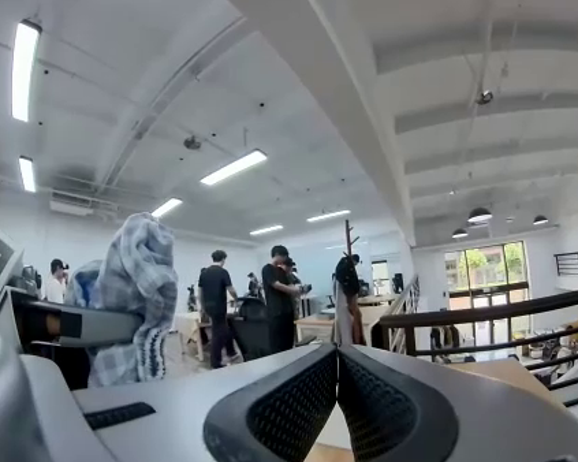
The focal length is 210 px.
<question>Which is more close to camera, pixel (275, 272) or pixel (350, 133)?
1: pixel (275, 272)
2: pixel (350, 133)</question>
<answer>2</answer>
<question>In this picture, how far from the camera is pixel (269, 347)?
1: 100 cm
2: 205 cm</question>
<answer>2</answer>
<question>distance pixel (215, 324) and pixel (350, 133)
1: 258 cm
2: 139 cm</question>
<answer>1</answer>
